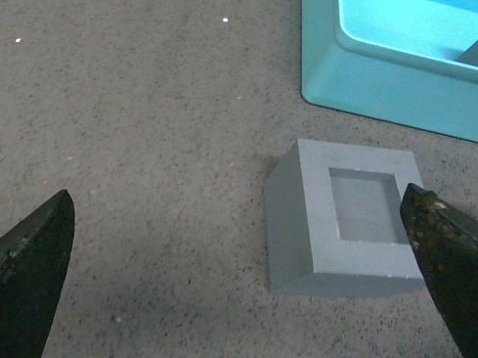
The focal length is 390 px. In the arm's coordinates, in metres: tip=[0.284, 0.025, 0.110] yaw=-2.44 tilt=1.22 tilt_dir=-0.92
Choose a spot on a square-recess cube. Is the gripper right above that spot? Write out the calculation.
Square-recess cube: pixel (337, 241)
Going straight down, the gripper lands at: (162, 350)
Error right in the image ≈ 0.097 m
Error up in the image ≈ 0.049 m
Image right, in the arm's axes = (cos(yaw), sin(yaw)) = (cos(-2.44), sin(-2.44)) = (-0.764, -0.645)
Image up, in the arm's axes = (-sin(yaw), cos(yaw)) = (0.645, -0.764)
Move = error right × image right + error up × image up = 0.097 × (-0.764, -0.645) + 0.049 × (0.645, -0.764) = (-0.043, -0.100) m
Goal = tip + move = (0.284, 0.025) + (-0.043, -0.100) = (0.241, -0.075) m
Distance to move = √((-0.043)² + (-0.100)²) = 0.109 m
Lined up (within 0.02 m)? 0.109 ≥ 0.02, so no
